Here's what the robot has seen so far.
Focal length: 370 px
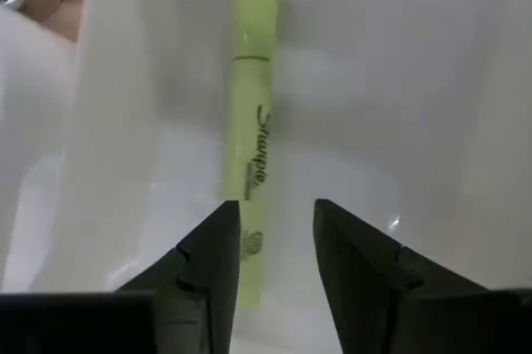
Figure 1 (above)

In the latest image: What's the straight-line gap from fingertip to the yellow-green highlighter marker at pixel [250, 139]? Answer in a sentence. The straight-line distance between the gripper tips and the yellow-green highlighter marker at pixel [250, 139] is 1.4 inches.
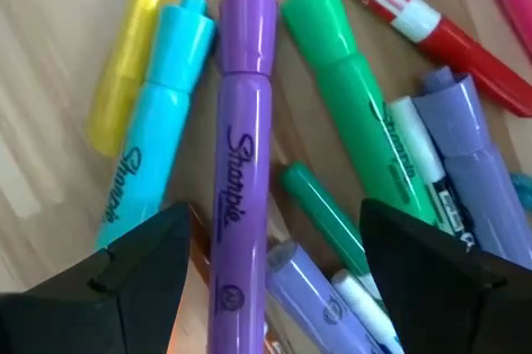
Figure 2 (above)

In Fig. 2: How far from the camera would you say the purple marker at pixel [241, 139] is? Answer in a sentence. Relative to the camera, the purple marker at pixel [241, 139] sits at a depth of 4.2 inches.
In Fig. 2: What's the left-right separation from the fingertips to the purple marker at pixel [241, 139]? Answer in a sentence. The TCP must translate sideways to align with the purple marker at pixel [241, 139], by 0.5 inches left.
